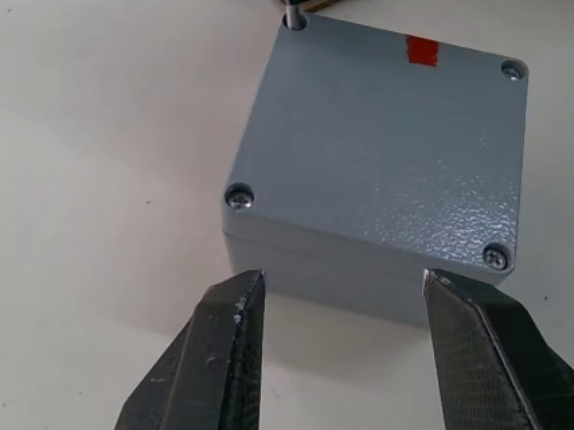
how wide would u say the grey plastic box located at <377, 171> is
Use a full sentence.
A grasp on the grey plastic box located at <377, 171> requires a jaw opening of about 73 mm.
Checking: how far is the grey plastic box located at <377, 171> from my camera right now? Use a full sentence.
The depth at the grey plastic box located at <377, 171> is 135 mm.
